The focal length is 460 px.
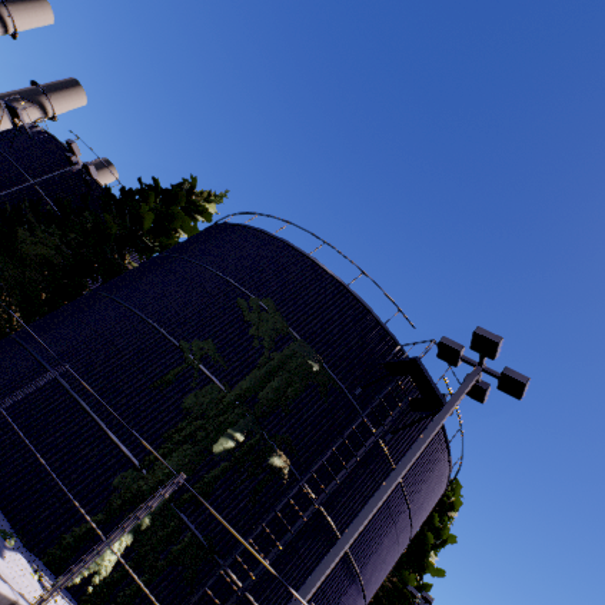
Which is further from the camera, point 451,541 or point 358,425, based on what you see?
point 451,541

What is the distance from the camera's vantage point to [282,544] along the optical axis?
1329 centimetres

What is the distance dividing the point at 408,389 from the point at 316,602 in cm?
763

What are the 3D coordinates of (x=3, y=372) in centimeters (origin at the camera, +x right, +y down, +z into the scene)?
(-913, 220, 1512)

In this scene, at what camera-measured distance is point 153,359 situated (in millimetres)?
14897

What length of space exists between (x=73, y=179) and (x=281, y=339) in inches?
820

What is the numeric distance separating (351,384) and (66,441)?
8.61 metres

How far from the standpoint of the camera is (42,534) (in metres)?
11.8

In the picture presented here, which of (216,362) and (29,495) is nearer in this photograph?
(29,495)

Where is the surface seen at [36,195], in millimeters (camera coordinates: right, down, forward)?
(-15246, -6153, 28418)

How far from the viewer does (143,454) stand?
13.1m

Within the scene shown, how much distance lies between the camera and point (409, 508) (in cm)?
1723

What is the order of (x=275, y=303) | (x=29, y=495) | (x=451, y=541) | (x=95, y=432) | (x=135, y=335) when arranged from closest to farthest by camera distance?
(x=29, y=495)
(x=95, y=432)
(x=135, y=335)
(x=275, y=303)
(x=451, y=541)

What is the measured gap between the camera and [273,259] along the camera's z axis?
18150 millimetres

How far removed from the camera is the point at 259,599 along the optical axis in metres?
13.1

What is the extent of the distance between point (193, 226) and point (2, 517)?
17797mm

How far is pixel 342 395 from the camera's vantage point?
1565 cm

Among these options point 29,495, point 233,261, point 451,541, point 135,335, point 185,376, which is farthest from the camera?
point 451,541

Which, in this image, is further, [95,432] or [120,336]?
[120,336]

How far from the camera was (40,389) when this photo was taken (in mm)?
14246

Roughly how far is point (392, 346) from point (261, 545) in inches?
316

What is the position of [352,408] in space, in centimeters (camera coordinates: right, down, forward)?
(178, 370, 1570)

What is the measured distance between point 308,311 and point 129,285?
7.01 metres
